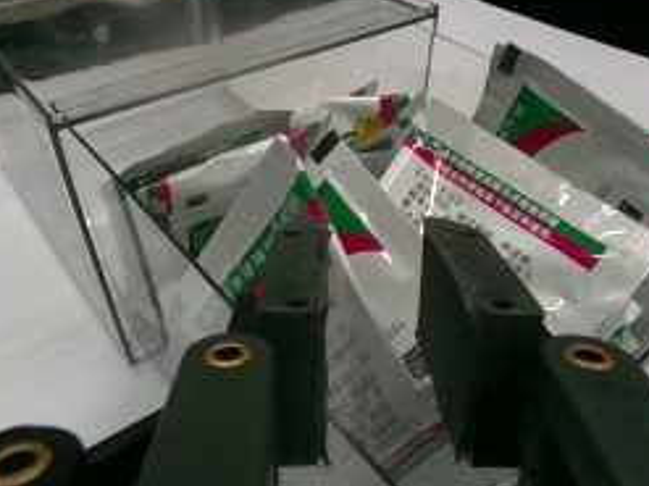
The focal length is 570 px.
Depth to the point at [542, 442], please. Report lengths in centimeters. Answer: ~7.0 centimeters
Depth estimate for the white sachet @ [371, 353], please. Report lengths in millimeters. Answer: ~95 millimeters
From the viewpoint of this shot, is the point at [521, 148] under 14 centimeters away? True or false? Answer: false
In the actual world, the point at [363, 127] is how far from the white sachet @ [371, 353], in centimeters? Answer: ~15.4 centimeters
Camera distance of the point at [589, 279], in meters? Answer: ~0.137 meters
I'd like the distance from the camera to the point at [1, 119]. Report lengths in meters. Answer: ~0.241 meters
